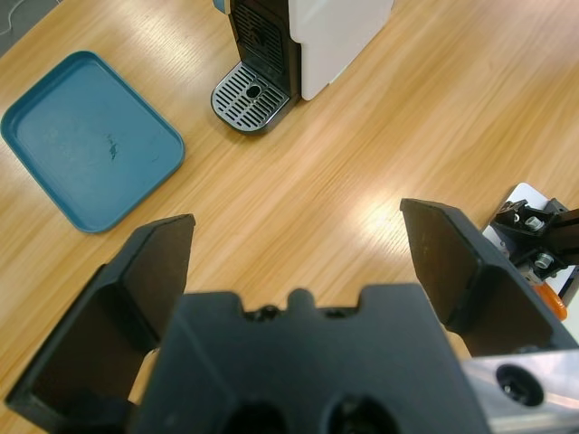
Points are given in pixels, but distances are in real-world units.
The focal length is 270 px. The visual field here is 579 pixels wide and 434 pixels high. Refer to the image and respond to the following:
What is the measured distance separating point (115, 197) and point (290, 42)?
0.28 m

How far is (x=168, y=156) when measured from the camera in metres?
0.35

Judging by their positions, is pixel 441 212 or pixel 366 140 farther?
pixel 366 140

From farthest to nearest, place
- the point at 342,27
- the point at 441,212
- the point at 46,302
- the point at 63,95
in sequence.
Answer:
the point at 63,95, the point at 46,302, the point at 342,27, the point at 441,212

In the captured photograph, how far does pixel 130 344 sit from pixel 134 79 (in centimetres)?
42.0

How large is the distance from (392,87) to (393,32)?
3.50 inches

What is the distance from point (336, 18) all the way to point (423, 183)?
0.21m

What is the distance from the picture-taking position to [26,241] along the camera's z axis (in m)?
0.33

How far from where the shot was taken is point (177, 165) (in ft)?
1.12

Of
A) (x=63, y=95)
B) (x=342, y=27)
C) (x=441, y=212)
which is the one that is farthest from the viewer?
(x=63, y=95)

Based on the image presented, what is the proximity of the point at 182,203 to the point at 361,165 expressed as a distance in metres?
0.23

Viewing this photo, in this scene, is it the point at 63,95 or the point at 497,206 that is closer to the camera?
the point at 497,206

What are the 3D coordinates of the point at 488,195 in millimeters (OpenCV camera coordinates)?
(244, -49, 338)

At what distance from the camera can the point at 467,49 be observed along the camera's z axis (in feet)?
1.22

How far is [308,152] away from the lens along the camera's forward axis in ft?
1.15

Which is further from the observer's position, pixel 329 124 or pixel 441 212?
pixel 329 124

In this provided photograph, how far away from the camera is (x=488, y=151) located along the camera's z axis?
1.141ft

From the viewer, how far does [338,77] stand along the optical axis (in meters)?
0.37

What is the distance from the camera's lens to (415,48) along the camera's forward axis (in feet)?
1.23

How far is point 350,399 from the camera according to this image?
0.133ft

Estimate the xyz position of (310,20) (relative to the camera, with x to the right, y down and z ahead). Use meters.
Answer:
(0.014, -0.193, 0.241)

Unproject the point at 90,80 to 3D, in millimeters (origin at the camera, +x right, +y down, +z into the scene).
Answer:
(-285, -215, 368)
